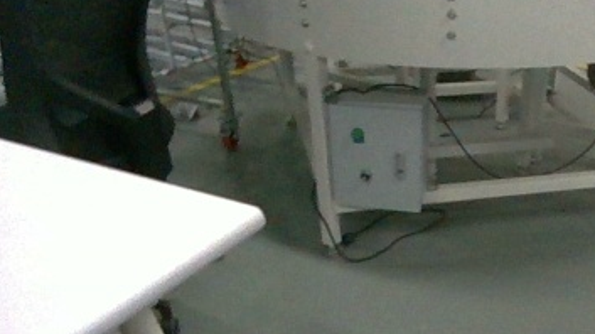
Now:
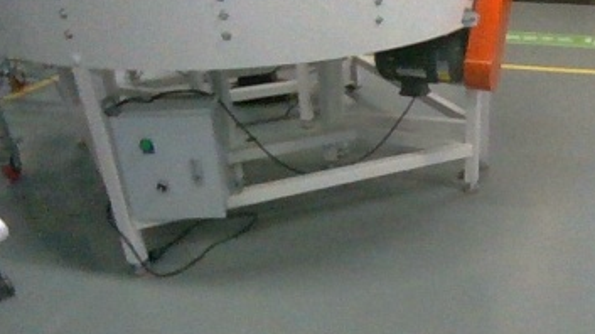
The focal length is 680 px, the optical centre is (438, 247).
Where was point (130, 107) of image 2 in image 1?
[348, 96]
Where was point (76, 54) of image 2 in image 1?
[310, 42]
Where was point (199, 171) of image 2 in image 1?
[402, 165]
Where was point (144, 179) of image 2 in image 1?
[350, 167]
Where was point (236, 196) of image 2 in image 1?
[431, 192]
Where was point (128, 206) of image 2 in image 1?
[332, 190]
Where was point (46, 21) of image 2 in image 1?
[288, 9]
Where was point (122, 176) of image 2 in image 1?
[331, 161]
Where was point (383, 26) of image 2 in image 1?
out of view
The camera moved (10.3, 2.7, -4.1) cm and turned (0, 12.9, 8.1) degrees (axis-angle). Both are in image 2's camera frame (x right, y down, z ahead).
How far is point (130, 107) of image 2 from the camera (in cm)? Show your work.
Match in image 1: (348, 96)
Lens distortion: small
With the camera's turn undone = (348, 96) rotated by (0, -12.9, -8.1) degrees = (163, 113)
Disparity in x = 163 - 130 = 33 px
Pixels from centre = 163 - 438 = -275 px
Depth = (focal length × move right - pixels from centre × move ahead) / disparity = (680 × 10.3 - (-275) × (-4.1)) / 33 = (7004 - 1127.5) / 33 = 5876.5 / 33 = 178.1 cm
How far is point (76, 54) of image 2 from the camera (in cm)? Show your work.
Match in image 1: (310, 42)
Lens distortion: small
With the camera's turn undone = (310, 42) rotated by (0, -12.9, -8.1) degrees = (111, 59)
Disparity in x = 111 - 76 = 35 px
Pixels from centre = 111 - 438 = -327 px
Depth = (focal length × move right - pixels from centre × move ahead) / disparity = (680 × 10.3 - (-327) × (-4.1)) / 35 = (7004 - 1340.7) / 35 = 5663.3 / 35 = 161.8 cm
